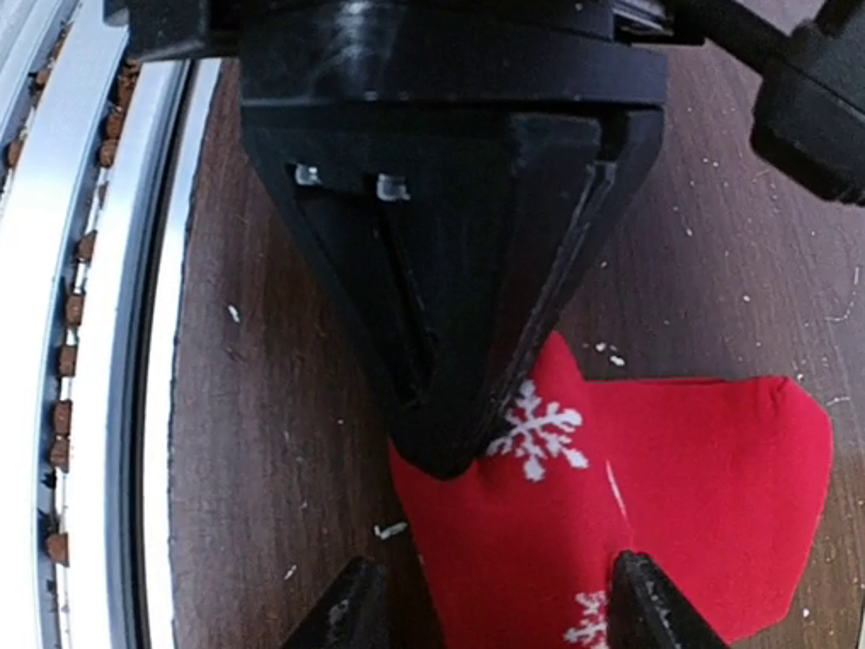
gripper tip distance to the red fabric @ x=700, y=474 (centimetres):
9
in-plane offset from the gripper axis to the white strip @ x=16, y=379 (centimetres):
11 left, 2 up
TCP to the white strip @ x=16, y=379 along tool axis (centimetres):
2
